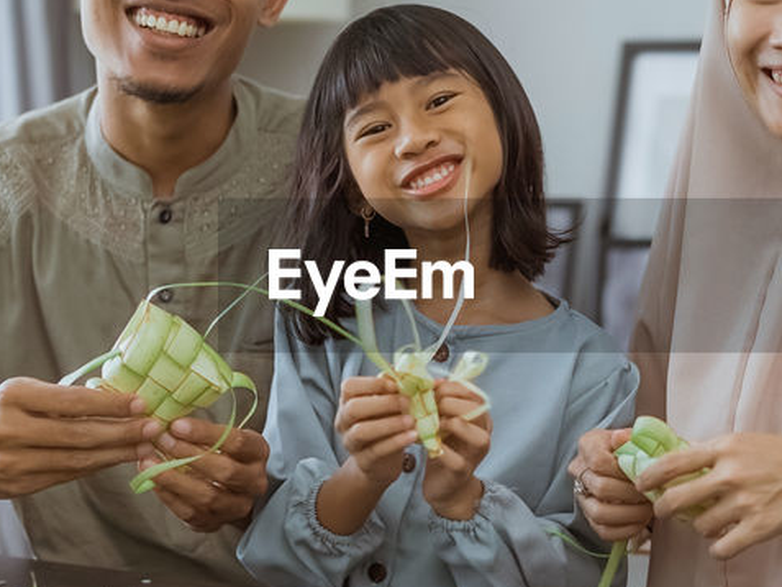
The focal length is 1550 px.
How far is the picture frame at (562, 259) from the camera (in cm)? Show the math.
Edges: (568, 197), (556, 299)
Real size ≈ 21.7 cm
Size in the image = √((568 − 556)² + (299 − 197)²) = 103 px
Distance from the camera = focal length × real size / size in the image = 1550 × 21.7 / 103 = 326.6 cm
